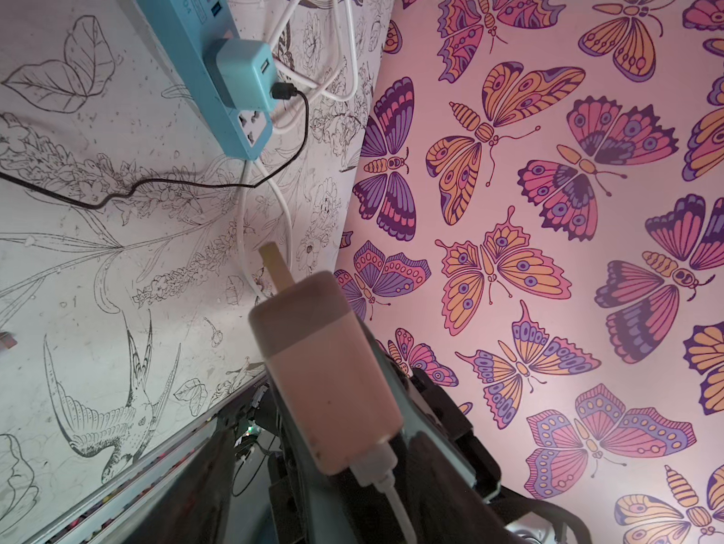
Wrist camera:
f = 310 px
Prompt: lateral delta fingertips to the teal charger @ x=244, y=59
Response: Left: 5.5 centimetres.

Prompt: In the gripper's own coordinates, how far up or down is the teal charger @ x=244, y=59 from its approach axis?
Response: Up: 11.4 centimetres.

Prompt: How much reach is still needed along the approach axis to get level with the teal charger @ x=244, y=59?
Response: 19.4 centimetres.

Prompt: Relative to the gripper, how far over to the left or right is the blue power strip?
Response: Left: 9.2 centimetres.

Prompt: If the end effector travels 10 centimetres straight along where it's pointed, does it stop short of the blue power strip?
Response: Yes.

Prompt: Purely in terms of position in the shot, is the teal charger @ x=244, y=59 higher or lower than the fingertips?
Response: Higher.

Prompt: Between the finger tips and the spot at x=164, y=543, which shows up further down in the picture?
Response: The spot at x=164, y=543.

